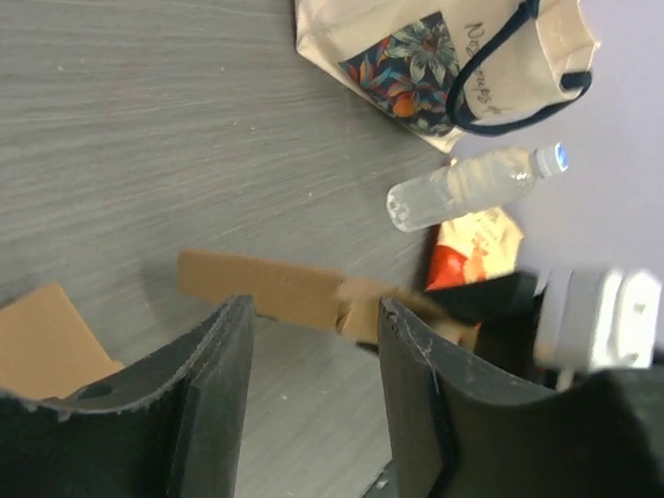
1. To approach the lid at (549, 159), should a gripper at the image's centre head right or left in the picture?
Right
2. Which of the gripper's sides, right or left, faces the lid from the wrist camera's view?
Right
